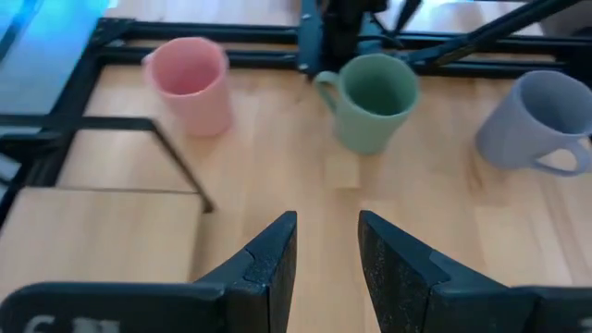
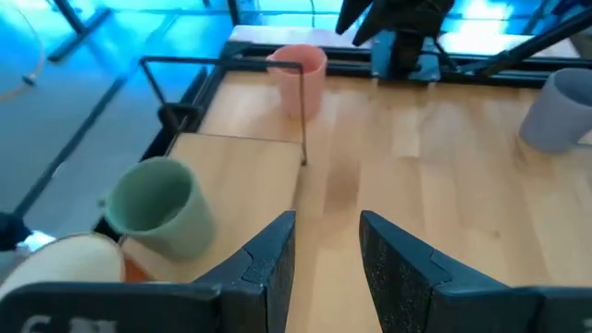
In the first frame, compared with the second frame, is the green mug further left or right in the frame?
Right.
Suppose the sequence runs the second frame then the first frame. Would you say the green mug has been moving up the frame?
Yes.
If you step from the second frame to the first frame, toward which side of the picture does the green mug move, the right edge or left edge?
Right edge.
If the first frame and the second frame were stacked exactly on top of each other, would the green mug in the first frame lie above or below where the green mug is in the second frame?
Above.
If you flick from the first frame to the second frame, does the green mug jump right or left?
Left.
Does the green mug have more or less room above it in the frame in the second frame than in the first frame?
More.
